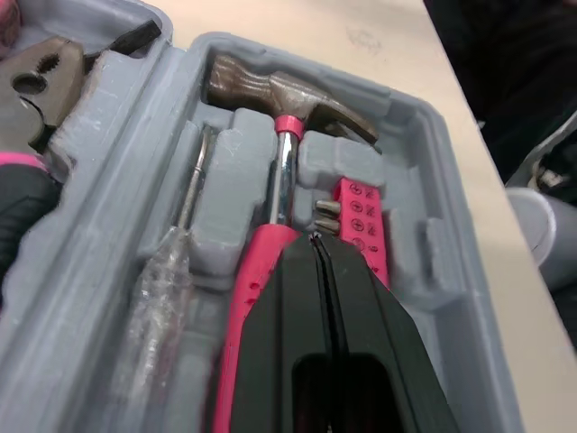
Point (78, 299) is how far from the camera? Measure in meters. Point (78, 299) sits about 0.086 meters away.
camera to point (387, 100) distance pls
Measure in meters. Its depth is about 0.163 meters.
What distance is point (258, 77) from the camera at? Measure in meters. I'd say 0.148 meters.
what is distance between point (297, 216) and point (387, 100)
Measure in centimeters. I get 7.9 centimeters.
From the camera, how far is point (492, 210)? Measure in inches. Close to 6.3 inches.
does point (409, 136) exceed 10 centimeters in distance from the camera yes
